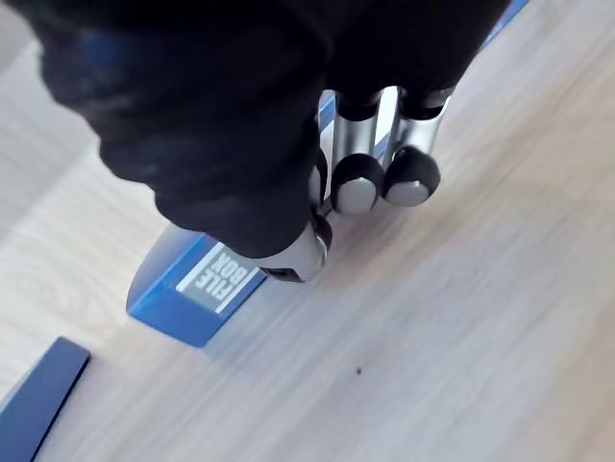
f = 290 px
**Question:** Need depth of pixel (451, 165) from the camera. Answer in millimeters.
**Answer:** about 143 mm

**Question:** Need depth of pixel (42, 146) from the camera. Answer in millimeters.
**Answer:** about 290 mm

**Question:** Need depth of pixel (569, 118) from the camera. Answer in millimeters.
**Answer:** about 114 mm

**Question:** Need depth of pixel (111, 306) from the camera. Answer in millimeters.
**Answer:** about 339 mm

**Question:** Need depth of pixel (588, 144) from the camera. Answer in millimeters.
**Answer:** about 100 mm

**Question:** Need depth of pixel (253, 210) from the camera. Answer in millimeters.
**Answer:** about 68 mm

